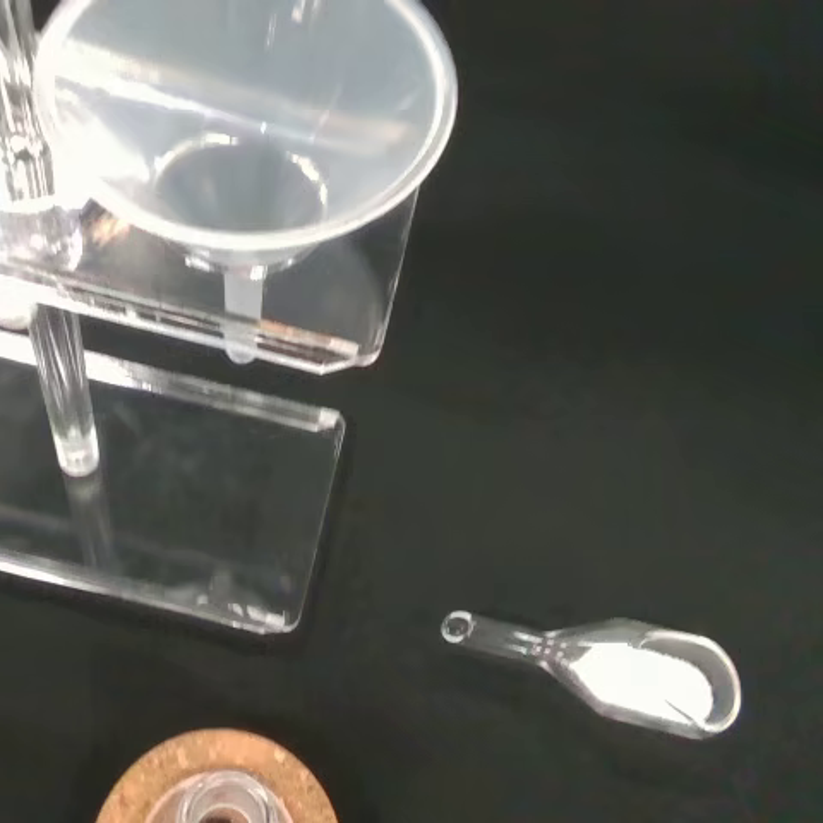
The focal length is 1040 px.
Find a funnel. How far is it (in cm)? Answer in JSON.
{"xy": [246, 129], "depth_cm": 26.7}
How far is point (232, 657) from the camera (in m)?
0.382
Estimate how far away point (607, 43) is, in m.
0.563
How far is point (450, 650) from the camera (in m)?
0.389
